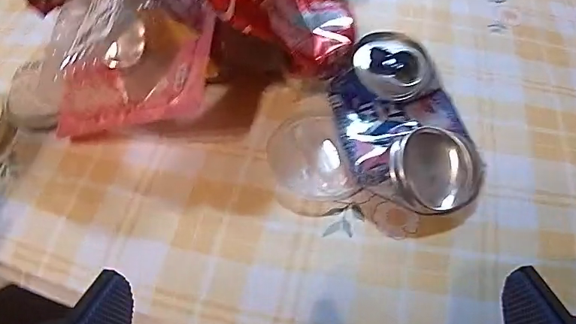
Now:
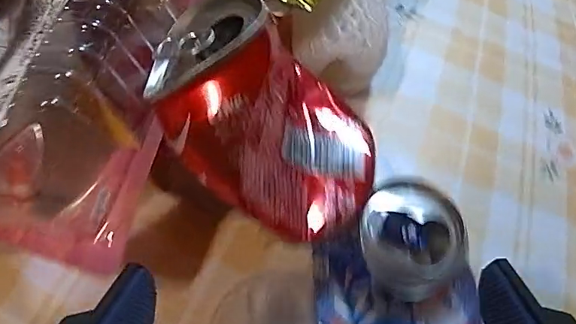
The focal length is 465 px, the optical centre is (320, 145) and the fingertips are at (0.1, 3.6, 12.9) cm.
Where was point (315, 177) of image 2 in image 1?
[317, 33]
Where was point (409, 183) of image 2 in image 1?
[383, 34]
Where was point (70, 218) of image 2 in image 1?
[160, 90]
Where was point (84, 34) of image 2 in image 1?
out of view
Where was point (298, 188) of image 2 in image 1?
[309, 38]
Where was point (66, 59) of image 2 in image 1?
out of view
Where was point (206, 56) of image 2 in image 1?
out of view
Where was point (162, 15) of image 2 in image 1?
out of view
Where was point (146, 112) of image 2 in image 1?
[200, 14]
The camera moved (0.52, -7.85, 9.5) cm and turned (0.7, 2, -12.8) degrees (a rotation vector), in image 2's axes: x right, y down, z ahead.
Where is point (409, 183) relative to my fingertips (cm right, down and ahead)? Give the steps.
In image 1: (383, 34)
Lens distortion: small
Corrected for the turn = (383, 34) rotated by (-0.7, -2, 12.8) degrees = (389, 55)
Parallax in y = 55 - 183 = -128 px
Pixels from centre = 55 - 145 = -90 px
Depth = (focal length * move down - pixels from centre * move ahead) / parallax = (465 * (-7.85) - (-90) * 9.5) / (-128) = (-3650.25 - (-855)) / (-128) = -2795.25 / (-128) = 21.8 cm
Right of the camera = (x - centre x) * depth / focal length = (409 - 320) * 21.8 / 465 = 4.2 cm
Down from the camera = (y - centre y) * depth / focal length = (183 - 145) * 21.8 / 465 = 1.8 cm
From the fingertips = (right, down, depth) - fingertips = (4.2, 1.8, 21.8) - (0.1, 3.6, 12.9) = (4.1, -1.8, 8.9) cm
Would the fingertips close on that exact spot? no
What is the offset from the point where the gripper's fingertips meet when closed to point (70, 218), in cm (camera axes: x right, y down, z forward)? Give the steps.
In image 1: (160, 90)
Lens distortion: too large to triangulate
Depth by eye: about 16.3 cm
Right of the camera: about -9.9 cm
Down from the camera: about 2.9 cm
From the fingertips = (right, down, depth) - fingertips = (-9.9, 2.9, 16.3) - (0.1, 3.6, 12.9) = (-10.0, -0.7, 3.4) cm
Would the fingertips close on that exact spot? no
